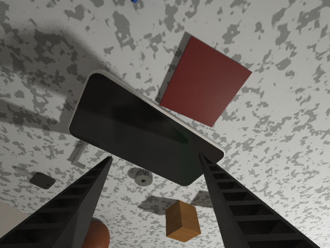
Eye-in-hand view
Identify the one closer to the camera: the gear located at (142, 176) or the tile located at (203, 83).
Between the tile located at (203, 83) and the gear located at (142, 176), the nearer to the camera turns out to be the tile.
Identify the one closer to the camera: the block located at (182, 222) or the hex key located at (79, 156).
Between the hex key located at (79, 156) and the block located at (182, 222), the nearer to the camera turns out to be the hex key.
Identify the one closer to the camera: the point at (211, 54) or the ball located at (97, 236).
Between the ball located at (97, 236) and the point at (211, 54), the nearer to the camera turns out to be the point at (211, 54).
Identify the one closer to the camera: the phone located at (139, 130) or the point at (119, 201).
Between the point at (119, 201) and the phone located at (139, 130), the nearer to the camera turns out to be the phone located at (139, 130).
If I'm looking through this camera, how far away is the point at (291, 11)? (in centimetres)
In this image, the depth of the point at (291, 11) is roughly 8.8 cm.
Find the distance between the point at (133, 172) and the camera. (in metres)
Looking through the camera, the point at (133, 172) is about 0.163 m away.
